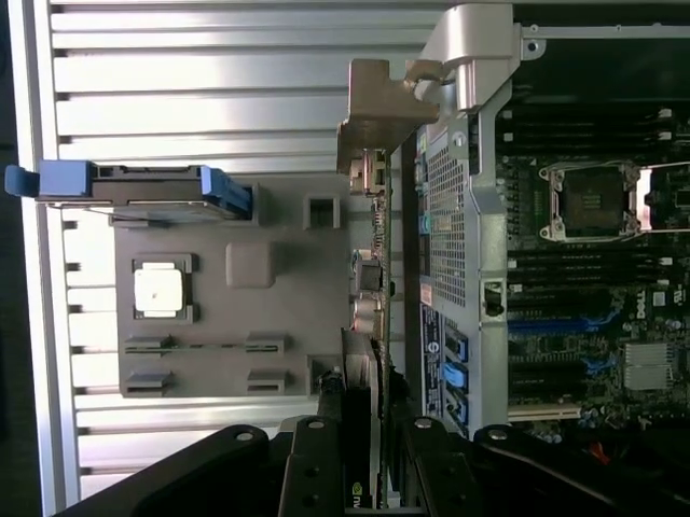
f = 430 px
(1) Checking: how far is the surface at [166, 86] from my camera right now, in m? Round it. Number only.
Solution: 0.40
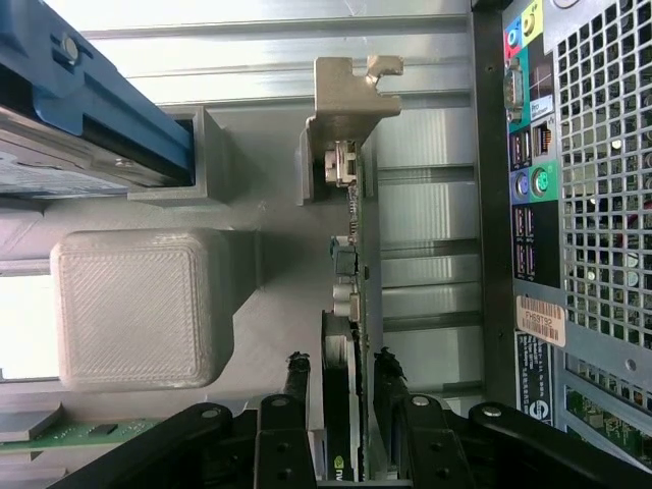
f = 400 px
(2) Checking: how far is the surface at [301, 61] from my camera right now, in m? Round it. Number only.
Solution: 0.21
